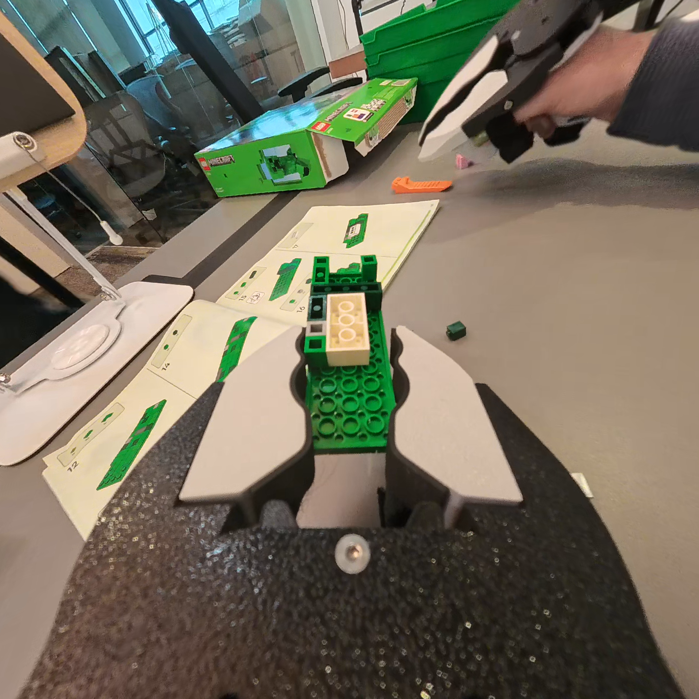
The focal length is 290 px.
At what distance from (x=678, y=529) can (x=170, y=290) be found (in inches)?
17.84

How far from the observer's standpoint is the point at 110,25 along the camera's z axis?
161.22 inches

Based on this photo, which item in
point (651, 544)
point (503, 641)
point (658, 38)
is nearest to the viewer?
point (503, 641)

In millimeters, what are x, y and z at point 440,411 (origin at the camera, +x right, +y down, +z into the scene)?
(26, 18, 83)

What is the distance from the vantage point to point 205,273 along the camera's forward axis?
37.5 centimetres

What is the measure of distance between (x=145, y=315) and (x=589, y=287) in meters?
0.420

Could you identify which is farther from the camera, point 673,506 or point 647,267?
point 647,267

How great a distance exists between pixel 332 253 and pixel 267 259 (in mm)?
84

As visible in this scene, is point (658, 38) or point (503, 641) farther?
point (658, 38)

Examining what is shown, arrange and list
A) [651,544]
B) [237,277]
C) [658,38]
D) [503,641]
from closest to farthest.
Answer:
1. [503,641]
2. [651,544]
3. [658,38]
4. [237,277]

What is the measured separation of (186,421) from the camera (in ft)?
0.259

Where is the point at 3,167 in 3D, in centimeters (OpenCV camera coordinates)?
(-27.6, -14.5, 23.4)

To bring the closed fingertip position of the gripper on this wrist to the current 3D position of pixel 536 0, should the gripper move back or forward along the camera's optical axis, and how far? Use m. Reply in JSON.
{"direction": "forward", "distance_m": 0.073}

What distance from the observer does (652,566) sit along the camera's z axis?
0.355ft

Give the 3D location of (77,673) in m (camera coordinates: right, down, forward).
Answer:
(-0.037, 0.044, 0.040)

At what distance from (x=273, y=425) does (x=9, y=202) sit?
3.911 meters

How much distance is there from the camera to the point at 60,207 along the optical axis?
3.000m

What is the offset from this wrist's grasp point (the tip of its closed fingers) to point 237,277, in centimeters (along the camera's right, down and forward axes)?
(-13.1, -7.6, 20.0)

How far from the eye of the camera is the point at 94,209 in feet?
10.243

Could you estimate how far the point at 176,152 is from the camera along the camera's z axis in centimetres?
281.4

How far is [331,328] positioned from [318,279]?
3.5cm

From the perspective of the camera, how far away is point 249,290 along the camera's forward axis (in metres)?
0.313

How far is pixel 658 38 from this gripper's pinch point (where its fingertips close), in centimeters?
28.4

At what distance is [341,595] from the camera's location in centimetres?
4.5

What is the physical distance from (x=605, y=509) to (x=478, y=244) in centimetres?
20.7

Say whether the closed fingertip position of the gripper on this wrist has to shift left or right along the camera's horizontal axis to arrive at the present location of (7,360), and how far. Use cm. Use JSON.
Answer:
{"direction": "left", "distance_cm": 140.9}
